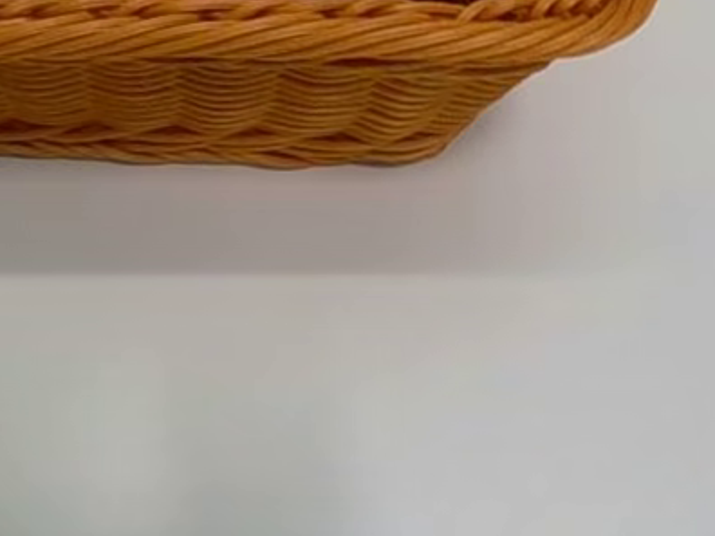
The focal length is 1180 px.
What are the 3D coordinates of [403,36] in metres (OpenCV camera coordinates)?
(0.010, -0.055, 0.280)

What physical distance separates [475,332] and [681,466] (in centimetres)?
6.4

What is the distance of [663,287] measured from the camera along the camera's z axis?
0.361 m

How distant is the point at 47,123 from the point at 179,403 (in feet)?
0.306

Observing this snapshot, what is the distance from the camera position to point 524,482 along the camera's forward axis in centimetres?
31.4

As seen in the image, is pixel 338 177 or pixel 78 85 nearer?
pixel 78 85

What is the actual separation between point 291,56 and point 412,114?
60mm

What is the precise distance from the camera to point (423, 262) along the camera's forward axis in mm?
355

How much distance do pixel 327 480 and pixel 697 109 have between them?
0.192m

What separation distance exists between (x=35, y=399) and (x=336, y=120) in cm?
11.4

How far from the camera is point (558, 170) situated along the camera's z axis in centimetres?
38.4

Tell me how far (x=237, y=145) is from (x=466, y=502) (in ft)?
0.405

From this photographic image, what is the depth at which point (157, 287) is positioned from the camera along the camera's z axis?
1.103 feet

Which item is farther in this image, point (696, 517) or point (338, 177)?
point (338, 177)

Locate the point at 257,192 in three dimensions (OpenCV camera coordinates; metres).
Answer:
(-0.032, -0.024, 0.363)

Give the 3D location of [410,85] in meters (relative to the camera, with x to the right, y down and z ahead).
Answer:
(0.013, -0.048, 0.313)

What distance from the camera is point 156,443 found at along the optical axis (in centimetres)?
30.6

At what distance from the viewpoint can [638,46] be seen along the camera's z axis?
0.424 m

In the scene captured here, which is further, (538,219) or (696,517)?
(538,219)

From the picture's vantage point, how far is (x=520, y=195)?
376 millimetres

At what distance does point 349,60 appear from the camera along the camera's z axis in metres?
0.294
